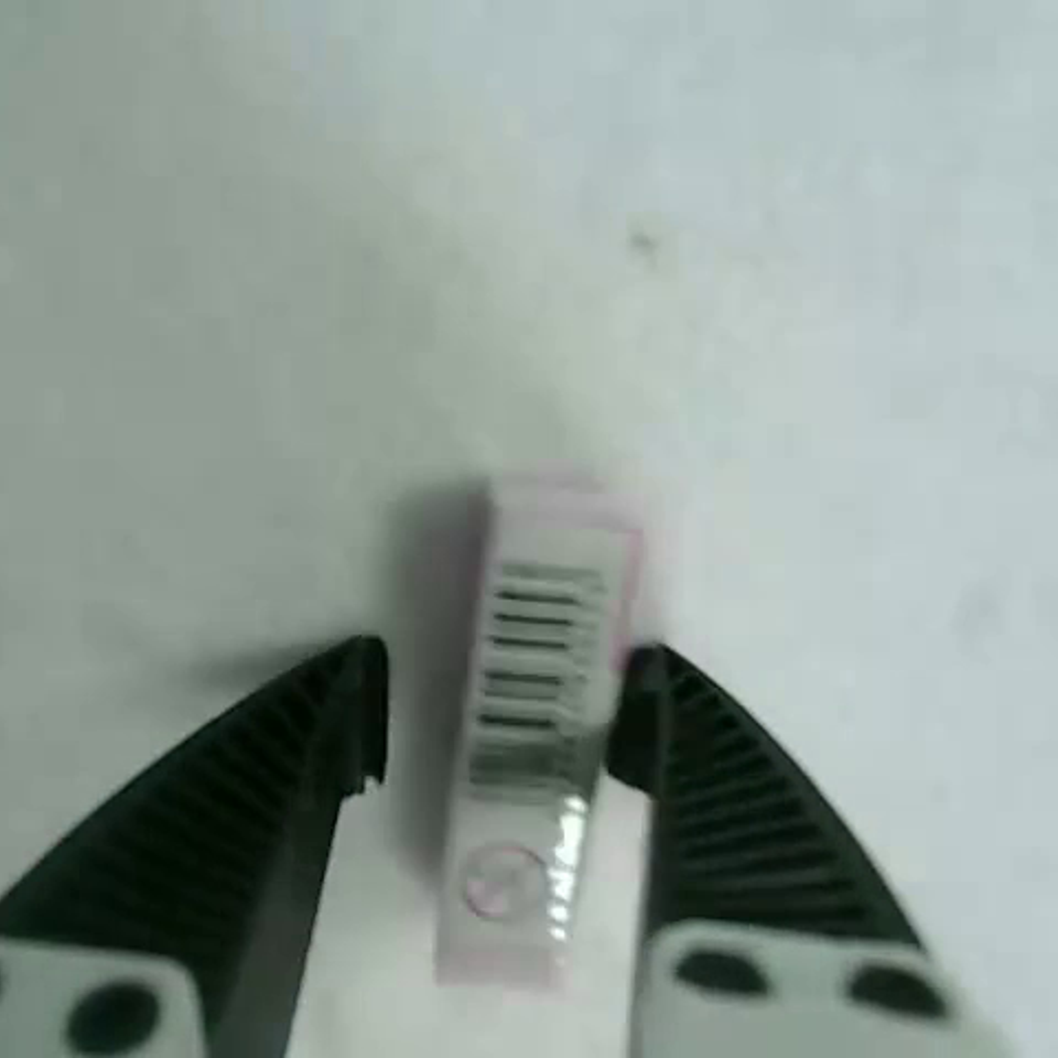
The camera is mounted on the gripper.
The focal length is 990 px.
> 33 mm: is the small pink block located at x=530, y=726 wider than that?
nope
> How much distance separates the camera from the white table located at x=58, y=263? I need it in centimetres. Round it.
12 cm
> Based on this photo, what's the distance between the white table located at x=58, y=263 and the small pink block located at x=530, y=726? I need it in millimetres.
80 mm
